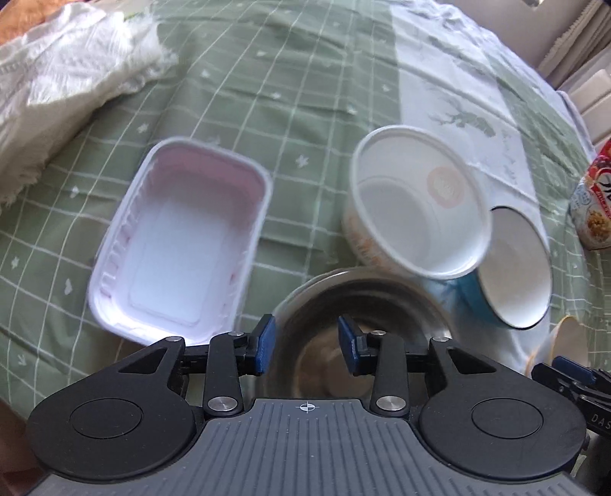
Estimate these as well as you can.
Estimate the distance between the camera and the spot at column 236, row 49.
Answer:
That's 34.5cm.
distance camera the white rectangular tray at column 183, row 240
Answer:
24.5cm, roughly.
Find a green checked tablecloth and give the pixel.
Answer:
column 267, row 76
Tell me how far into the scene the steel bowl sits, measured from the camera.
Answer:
Estimated at 22.2cm.
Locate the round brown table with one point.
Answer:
I don't see the round brown table anywhere in the frame.
